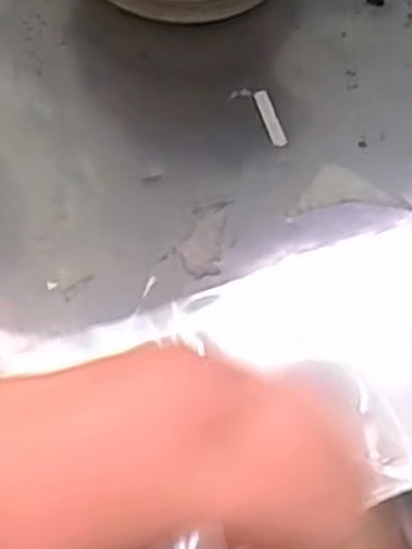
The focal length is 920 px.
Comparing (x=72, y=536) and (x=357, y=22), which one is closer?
(x=72, y=536)

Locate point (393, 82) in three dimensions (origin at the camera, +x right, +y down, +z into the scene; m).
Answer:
(0.113, -0.116, 0.556)

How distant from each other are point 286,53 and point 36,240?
20.5 cm

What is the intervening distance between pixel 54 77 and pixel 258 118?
0.418 feet

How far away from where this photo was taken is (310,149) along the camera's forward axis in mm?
532

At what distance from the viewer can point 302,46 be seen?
1.907 ft

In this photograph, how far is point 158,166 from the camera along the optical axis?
1.706 ft

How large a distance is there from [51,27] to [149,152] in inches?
4.66

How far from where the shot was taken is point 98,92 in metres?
0.547

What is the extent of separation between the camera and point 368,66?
0.564 m

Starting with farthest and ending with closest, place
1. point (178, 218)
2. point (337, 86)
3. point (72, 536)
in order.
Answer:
point (337, 86) → point (178, 218) → point (72, 536)

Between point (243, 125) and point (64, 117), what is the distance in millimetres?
107

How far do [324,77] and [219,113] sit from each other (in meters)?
0.074

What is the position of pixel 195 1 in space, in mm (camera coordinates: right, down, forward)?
(-6, -167, 550)

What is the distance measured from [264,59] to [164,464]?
39.5 centimetres

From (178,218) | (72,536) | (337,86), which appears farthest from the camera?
(337,86)

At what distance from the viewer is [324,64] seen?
573mm

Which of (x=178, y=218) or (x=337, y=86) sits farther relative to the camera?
(x=337, y=86)

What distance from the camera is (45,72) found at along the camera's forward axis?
0.554m

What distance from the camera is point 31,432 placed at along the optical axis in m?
0.246

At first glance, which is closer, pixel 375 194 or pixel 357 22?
pixel 375 194

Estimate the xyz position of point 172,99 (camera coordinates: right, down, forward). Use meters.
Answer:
(-0.020, -0.106, 0.549)

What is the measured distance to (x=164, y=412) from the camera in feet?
0.761
